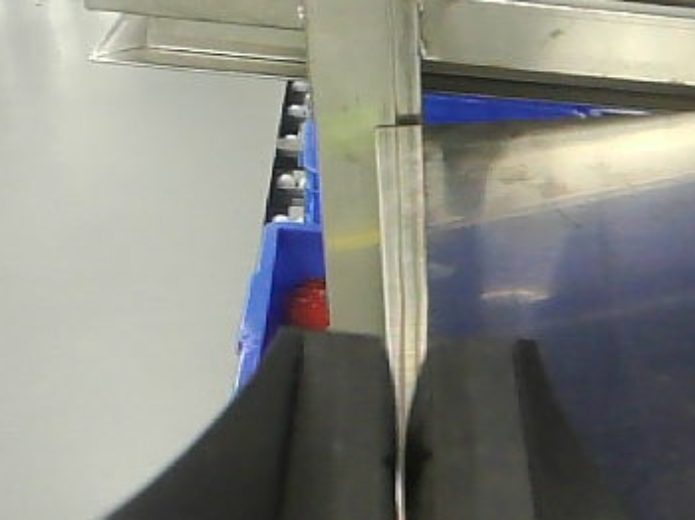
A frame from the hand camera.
(1) What's the depth of point (78, 344) in this frame?
Solution: 1517 millimetres
(2) Point (10, 181) and point (74, 467): which of them is farther from the lens?
Solution: Point (10, 181)
(3) Say the depth of point (318, 407).
Solution: 101 millimetres
(4) Work out how far point (439, 358) is from the camera's viewpoint.
Solution: 107 millimetres
(5) Of point (495, 372) and point (324, 135), which lies nearer to the camera?
Solution: Point (495, 372)
